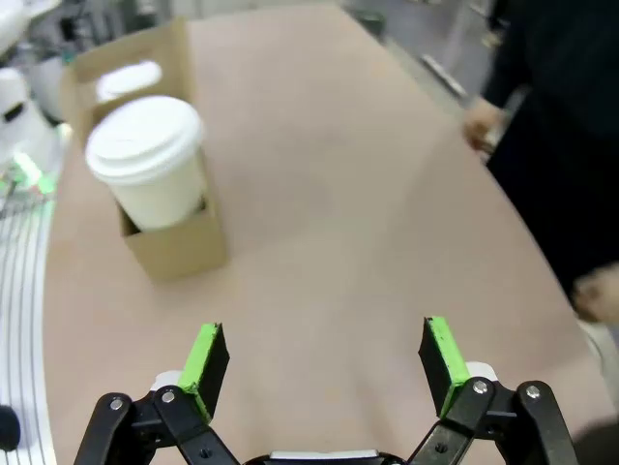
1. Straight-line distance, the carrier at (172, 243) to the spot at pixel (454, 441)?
Roughly 12 inches.
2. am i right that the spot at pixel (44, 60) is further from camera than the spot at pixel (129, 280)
yes
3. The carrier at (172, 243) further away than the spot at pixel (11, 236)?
no
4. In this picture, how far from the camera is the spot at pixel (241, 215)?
I'd say 16 inches.
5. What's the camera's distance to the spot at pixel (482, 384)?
Looks like 4 inches.
